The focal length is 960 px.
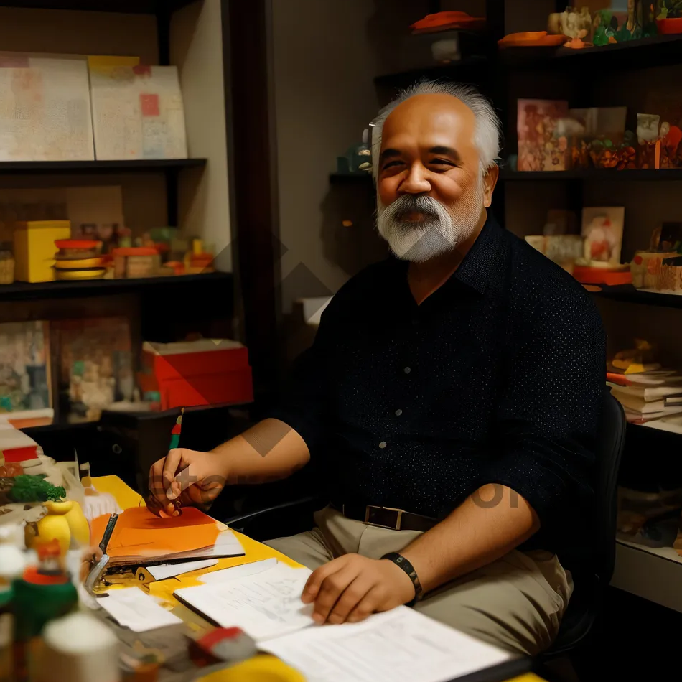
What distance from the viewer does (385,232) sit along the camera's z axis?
2276 mm

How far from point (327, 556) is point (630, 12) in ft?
5.99

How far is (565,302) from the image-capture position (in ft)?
6.75

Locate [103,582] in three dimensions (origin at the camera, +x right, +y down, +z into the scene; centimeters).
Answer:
(-40, 41, 161)

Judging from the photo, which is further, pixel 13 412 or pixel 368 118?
pixel 368 118

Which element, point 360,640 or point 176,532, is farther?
point 176,532

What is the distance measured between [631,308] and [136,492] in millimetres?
1888

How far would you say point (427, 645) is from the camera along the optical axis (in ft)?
4.39

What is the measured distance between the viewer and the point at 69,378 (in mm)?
3311

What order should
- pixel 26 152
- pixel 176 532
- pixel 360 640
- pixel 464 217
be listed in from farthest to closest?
pixel 26 152
pixel 464 217
pixel 176 532
pixel 360 640

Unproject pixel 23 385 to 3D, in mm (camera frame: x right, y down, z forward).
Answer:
(-1075, 149, 3237)

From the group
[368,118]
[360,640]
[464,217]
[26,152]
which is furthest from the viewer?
[368,118]

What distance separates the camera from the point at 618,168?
9.53ft

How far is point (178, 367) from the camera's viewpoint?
3271 millimetres

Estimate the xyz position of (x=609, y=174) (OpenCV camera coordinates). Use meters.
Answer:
(0.80, -0.50, 2.86)

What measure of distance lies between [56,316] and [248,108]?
101 cm

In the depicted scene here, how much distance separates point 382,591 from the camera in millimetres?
1495

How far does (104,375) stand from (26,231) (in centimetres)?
57

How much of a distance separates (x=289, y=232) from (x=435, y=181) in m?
1.44

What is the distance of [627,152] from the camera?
291 centimetres

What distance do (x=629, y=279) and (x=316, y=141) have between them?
1.34 m

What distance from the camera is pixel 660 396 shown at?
2870mm

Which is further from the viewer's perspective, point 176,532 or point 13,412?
point 13,412
